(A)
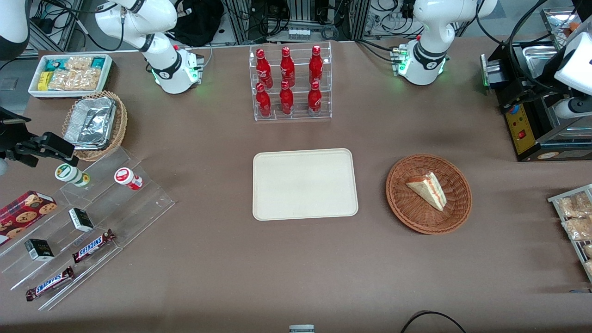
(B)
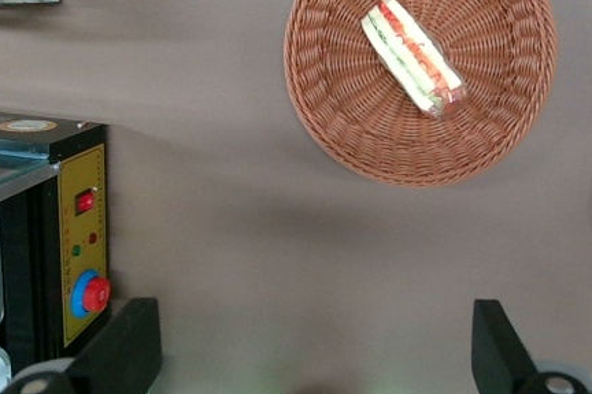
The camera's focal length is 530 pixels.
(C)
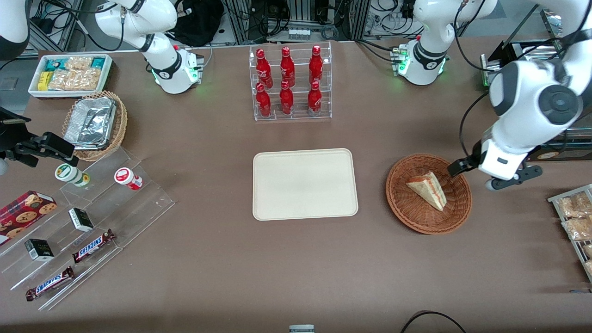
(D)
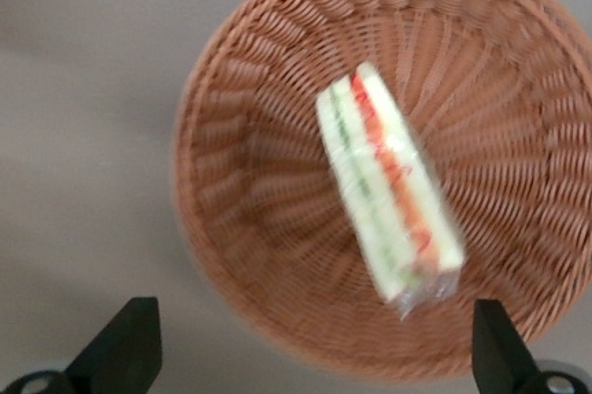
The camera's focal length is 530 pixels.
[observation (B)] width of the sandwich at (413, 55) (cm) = 5.0
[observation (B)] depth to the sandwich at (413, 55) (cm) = 53.4
